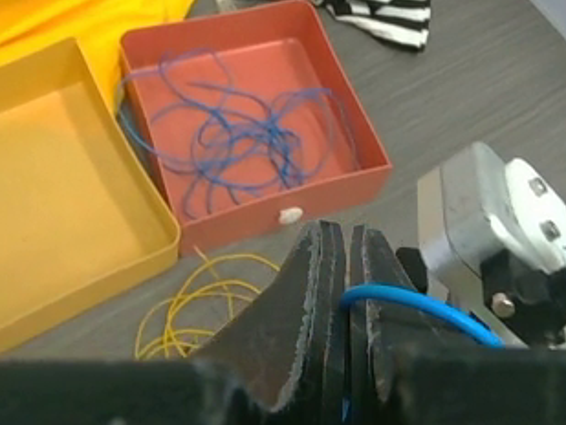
Operator: If the camera stays put, does the yellow tray at 10,182 need to go right or left to end up horizontally centred?
Robot: Right.
Operator: With the red tray at 356,189 as the goal, is the required motion of the yellow tray at 10,182 to the left or to the right in the image?
Robot: Right.
Operator: Does the red tray at 356,189 measure under 0.34 m across? (Y/N)
Robot: Y.
